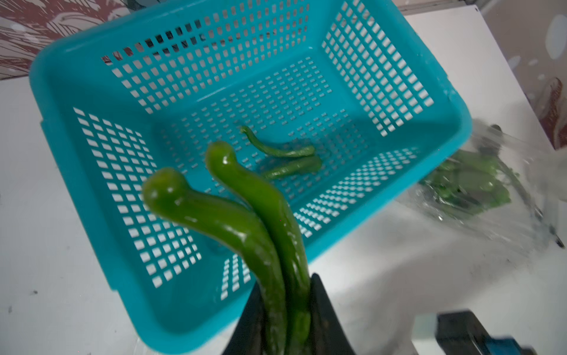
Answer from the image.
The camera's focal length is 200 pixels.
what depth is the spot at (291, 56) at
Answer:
About 0.309m
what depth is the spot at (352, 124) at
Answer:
About 0.299m
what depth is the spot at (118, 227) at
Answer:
About 0.147m
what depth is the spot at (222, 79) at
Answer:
About 0.276m
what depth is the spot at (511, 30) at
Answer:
About 0.400m
